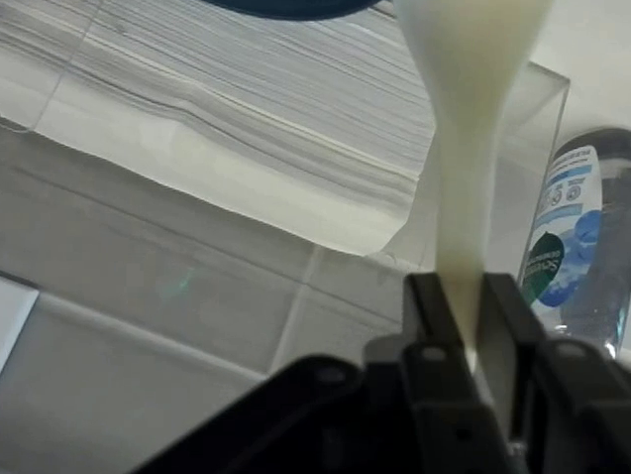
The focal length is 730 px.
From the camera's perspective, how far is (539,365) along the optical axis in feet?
0.407

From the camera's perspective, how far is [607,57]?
1.284ft

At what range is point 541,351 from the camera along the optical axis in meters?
0.127

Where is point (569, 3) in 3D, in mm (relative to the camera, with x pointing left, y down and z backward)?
(-129, -119, -365)

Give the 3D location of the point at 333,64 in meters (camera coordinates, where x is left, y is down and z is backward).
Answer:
(-0.010, -0.092, -0.388)

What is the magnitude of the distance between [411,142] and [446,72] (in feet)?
0.712

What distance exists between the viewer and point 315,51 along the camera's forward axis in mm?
388

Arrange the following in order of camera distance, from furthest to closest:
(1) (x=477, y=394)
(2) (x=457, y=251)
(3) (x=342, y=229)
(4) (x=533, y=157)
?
(4) (x=533, y=157) > (3) (x=342, y=229) > (2) (x=457, y=251) > (1) (x=477, y=394)

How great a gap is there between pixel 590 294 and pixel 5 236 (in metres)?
0.347

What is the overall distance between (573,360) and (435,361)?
2.3cm

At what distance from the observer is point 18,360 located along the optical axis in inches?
16.93

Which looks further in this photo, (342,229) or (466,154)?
(342,229)

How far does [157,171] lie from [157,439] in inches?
6.25

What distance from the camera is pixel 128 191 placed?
0.469 meters

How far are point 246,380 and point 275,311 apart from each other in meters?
0.047

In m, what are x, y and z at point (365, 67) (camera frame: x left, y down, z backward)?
(-0.027, -0.092, -0.392)

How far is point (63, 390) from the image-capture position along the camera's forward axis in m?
0.431

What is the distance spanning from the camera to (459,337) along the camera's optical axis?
131 millimetres

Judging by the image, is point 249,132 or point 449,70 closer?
point 449,70

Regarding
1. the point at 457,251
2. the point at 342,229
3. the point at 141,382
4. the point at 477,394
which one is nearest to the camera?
the point at 477,394

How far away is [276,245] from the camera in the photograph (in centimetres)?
48.0

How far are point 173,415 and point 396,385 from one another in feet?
1.120

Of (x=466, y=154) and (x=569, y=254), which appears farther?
(x=569, y=254)
